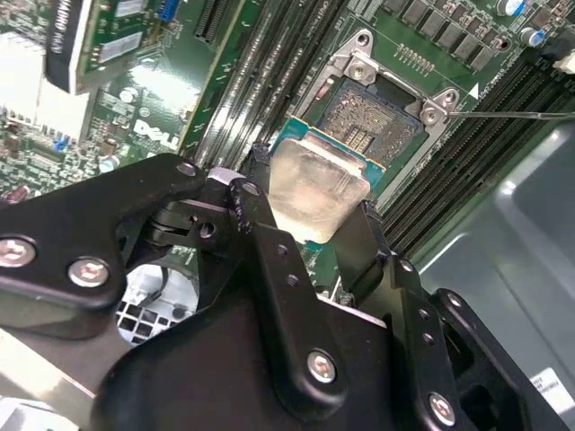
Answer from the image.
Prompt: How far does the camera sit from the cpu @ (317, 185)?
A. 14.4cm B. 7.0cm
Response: A

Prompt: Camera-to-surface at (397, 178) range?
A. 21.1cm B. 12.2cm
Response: A

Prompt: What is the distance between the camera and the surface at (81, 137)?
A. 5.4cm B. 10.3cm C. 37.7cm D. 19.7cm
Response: D

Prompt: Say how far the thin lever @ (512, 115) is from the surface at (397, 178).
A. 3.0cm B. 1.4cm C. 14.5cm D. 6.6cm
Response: D

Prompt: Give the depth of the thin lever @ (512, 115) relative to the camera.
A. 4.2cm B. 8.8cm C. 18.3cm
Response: C

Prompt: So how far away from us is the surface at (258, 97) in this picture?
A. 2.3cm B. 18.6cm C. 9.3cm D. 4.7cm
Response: B

